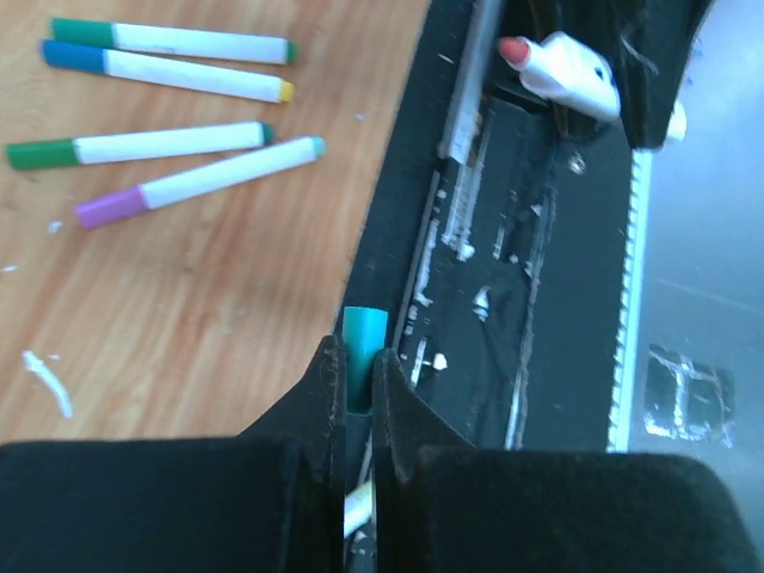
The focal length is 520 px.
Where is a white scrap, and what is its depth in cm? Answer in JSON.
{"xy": [47, 380], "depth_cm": 21.7}
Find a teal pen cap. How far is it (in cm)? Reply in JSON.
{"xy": [364, 340], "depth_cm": 13.8}
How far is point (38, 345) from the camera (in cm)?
22.0
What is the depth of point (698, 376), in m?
0.29
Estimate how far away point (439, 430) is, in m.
0.09
